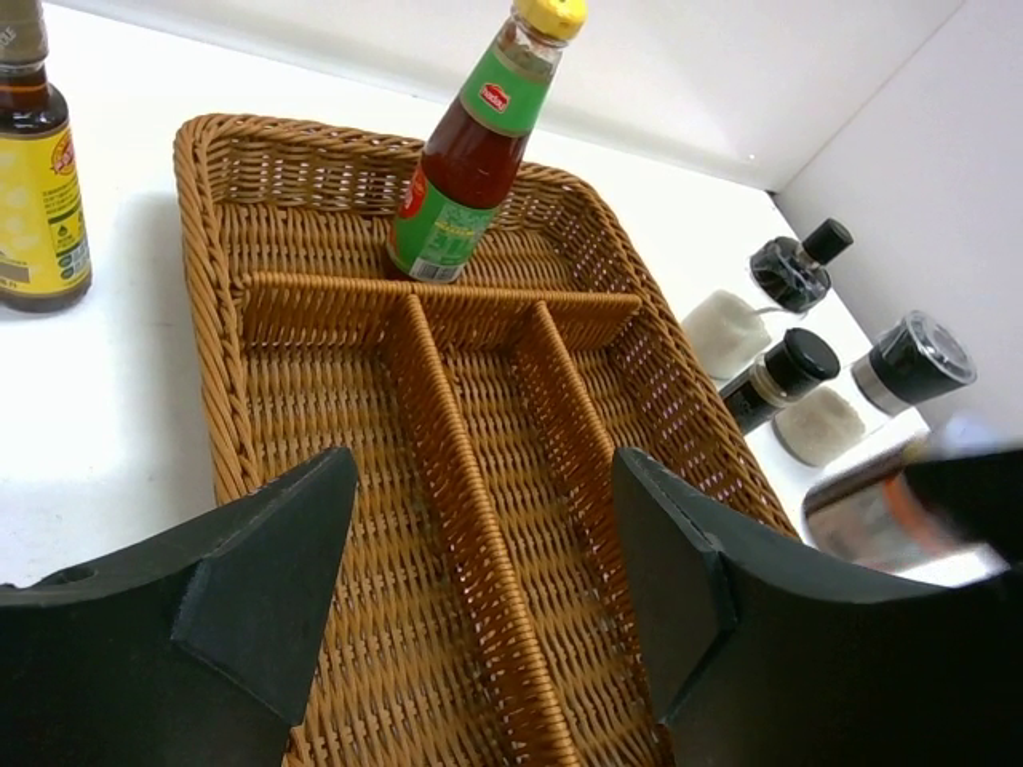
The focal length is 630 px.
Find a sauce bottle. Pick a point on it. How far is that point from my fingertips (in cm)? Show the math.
Where the fingertips would meet: pixel (479, 462), depth ≈ 14.9 cm
Sauce bottle: pixel (464, 176), depth ≈ 33.0 cm
Ahead = object depth - fingertip depth = 33.0 - 14.9 = 18.1 cm
Right of the fingertips ≈ -1.4 cm
Down from the fingertips ≈ -13.1 cm
Total distance = √(ahead² + right² + down²) = √(18.1² + (-1.4)² + (-13.1)²) = 22.4 cm
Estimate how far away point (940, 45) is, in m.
0.690
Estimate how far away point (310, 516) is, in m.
0.118
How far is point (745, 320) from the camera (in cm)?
47.0
